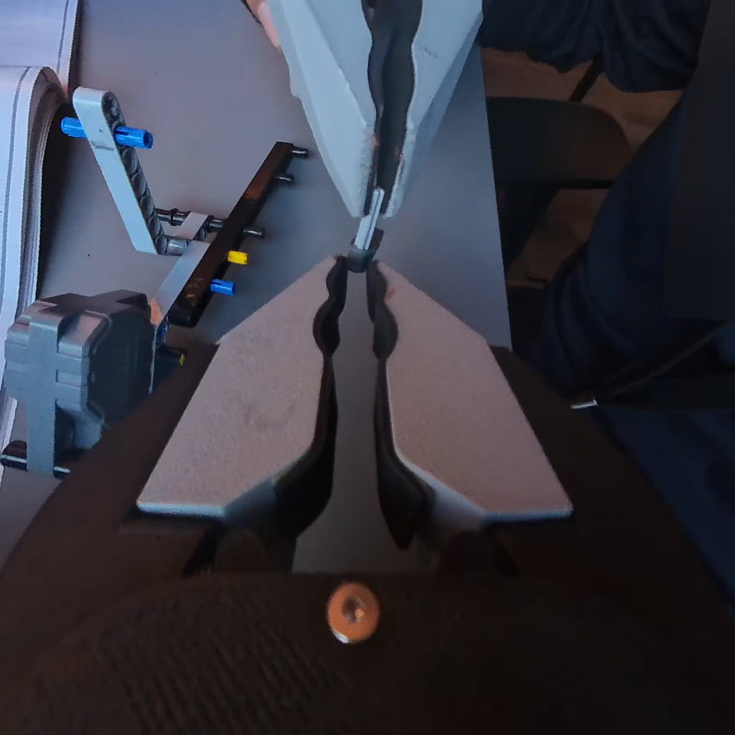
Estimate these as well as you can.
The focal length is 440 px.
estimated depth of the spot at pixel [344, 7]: 10.0 centimeters.
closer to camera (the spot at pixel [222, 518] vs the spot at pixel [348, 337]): The spot at pixel [222, 518].
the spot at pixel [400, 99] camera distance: 11.4 centimeters.
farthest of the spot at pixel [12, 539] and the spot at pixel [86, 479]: The spot at pixel [12, 539].
